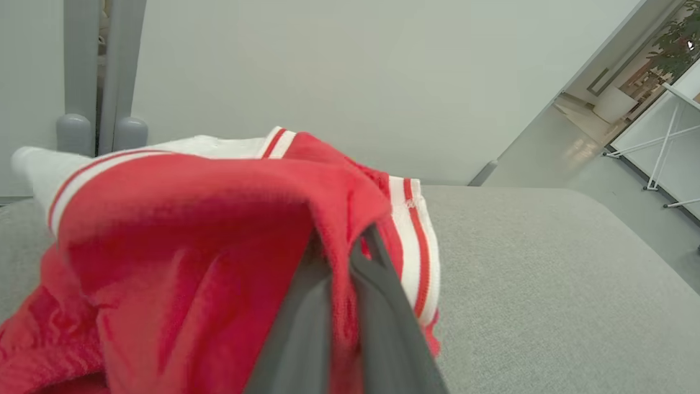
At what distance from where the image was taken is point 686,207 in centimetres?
263.3

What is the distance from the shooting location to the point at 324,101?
0.652 metres

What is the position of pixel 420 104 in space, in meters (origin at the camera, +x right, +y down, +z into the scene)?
(0.149, -0.196, 0.762)

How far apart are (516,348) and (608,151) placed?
347.2 centimetres

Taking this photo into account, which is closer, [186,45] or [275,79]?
[186,45]

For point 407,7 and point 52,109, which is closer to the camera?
point 52,109

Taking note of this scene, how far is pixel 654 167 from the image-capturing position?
9.160 ft

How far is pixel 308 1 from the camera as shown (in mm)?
515

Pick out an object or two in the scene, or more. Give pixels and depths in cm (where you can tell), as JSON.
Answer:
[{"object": "seat", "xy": [556, 287], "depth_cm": 41.9}, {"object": "clothing", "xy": [196, 251]}]

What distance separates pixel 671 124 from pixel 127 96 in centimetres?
358.1

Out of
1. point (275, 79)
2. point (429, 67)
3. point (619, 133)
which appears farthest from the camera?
point (619, 133)

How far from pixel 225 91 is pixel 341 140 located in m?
0.261

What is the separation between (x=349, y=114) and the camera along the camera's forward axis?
700mm

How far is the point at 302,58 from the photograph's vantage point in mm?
575

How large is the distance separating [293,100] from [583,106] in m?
3.989

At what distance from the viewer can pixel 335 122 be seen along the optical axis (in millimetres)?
699

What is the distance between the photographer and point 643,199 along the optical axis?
252.3 cm

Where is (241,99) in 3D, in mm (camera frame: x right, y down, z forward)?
(-179, -162, 579)
